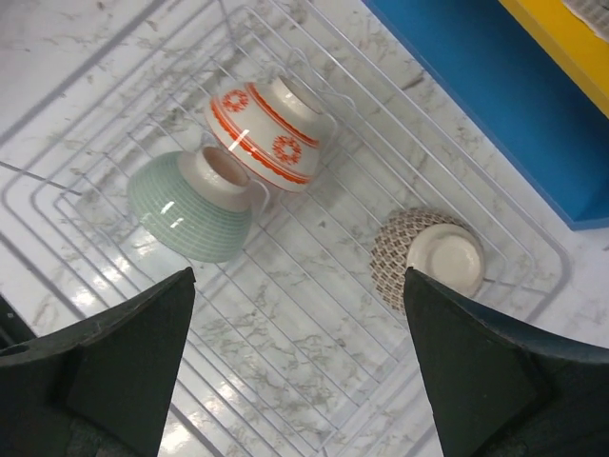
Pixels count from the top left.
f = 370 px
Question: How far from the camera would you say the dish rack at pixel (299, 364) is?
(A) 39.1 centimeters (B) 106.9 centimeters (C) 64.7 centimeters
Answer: (A) 39.1 centimeters

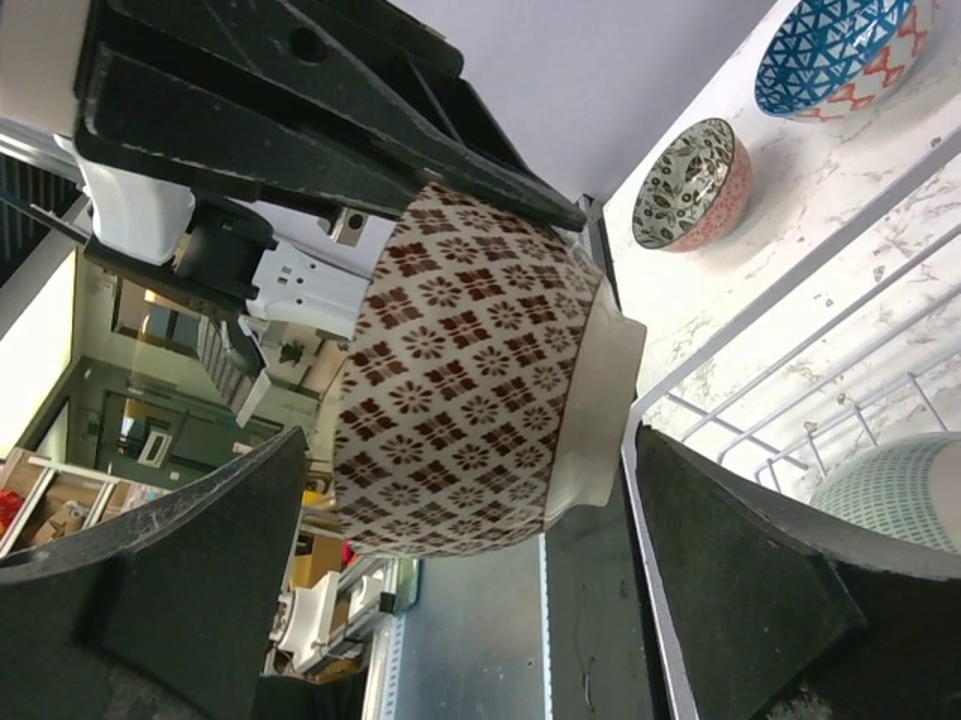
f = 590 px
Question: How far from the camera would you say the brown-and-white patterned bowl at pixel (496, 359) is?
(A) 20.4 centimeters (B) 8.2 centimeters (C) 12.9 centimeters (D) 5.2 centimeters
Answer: (C) 12.9 centimeters

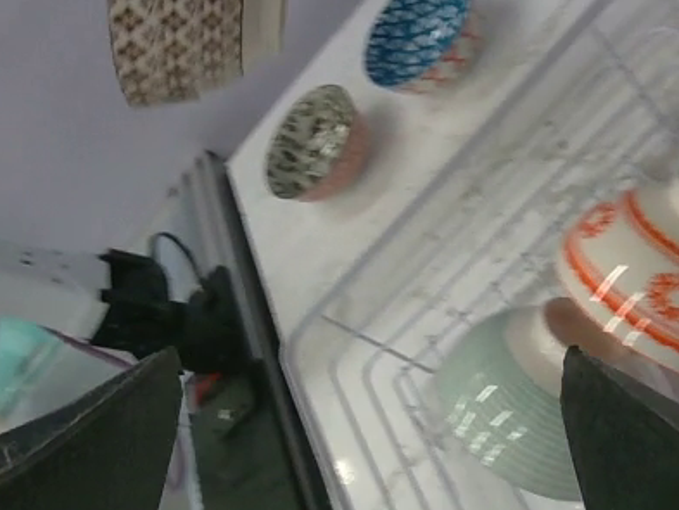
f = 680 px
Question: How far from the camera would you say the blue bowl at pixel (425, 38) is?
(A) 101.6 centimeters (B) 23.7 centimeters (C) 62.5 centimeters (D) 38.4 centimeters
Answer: (C) 62.5 centimeters

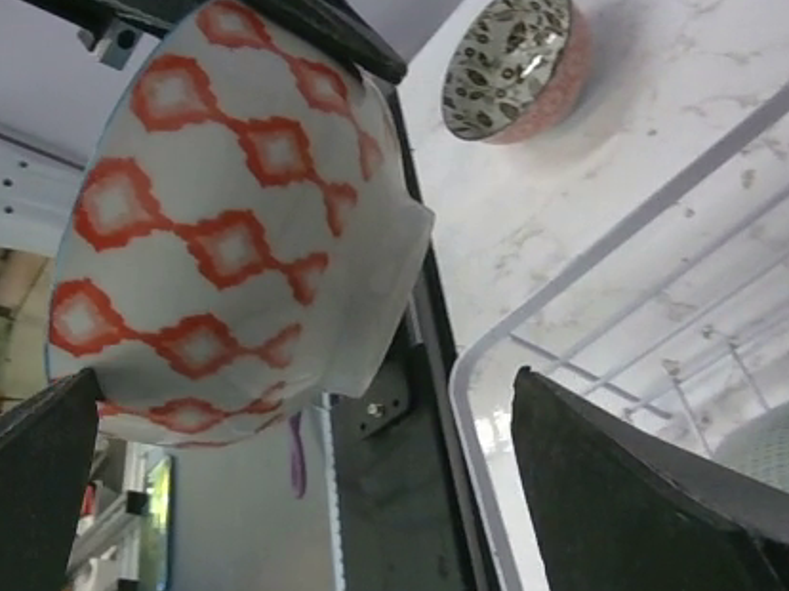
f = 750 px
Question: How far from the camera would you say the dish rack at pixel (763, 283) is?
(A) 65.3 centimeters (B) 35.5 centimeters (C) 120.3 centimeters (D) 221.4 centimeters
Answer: (B) 35.5 centimeters

